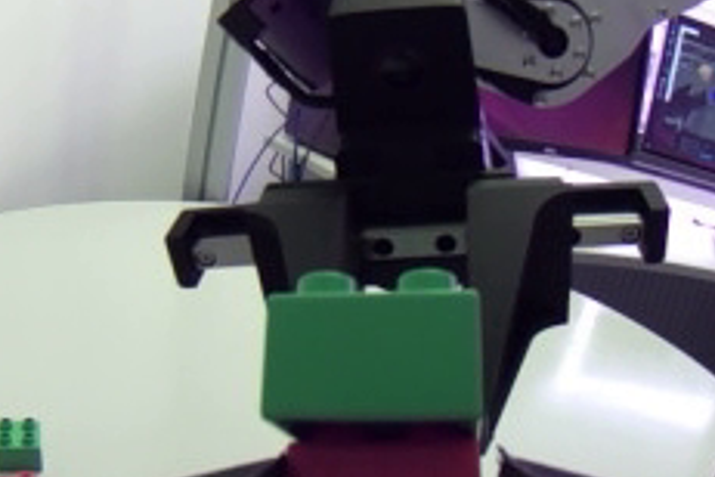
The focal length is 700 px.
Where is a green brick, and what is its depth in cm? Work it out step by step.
Position in the image: (372, 351)
Opposite edges: (266, 348), (477, 344)
Apparent span = √((477 − 266)² + (348 − 344)²) = 211 px
Physical span ≈ 3.0 cm
Distance = focal length × physical span ÷ apparent span = 700 × 3.0 ÷ 211 = 10.0 cm
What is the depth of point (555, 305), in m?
0.207
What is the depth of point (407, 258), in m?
0.224
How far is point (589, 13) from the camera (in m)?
0.306
